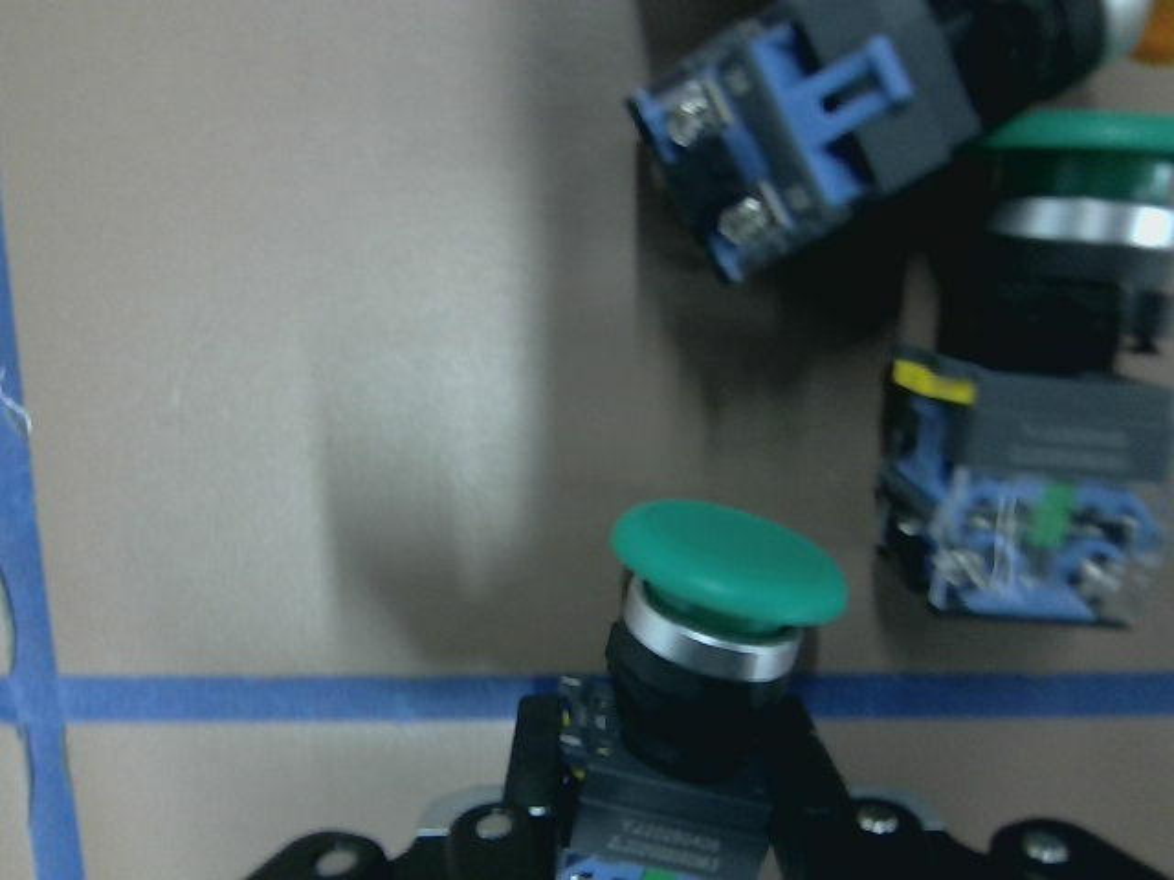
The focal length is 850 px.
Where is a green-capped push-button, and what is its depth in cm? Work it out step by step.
Location: (730, 569)
Edge pixels: (614, 545), (846, 597)
Size in the image = sqrt((846 - 614)^2 + (597 - 545)^2) = 238 px
Real size: about 3.8 cm
Depth = focal length * real size / size in the image = 850 * 3.8 / 238 = 13.6 cm
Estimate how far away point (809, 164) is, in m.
0.129
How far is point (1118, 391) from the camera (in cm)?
13.5
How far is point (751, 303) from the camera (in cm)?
16.4
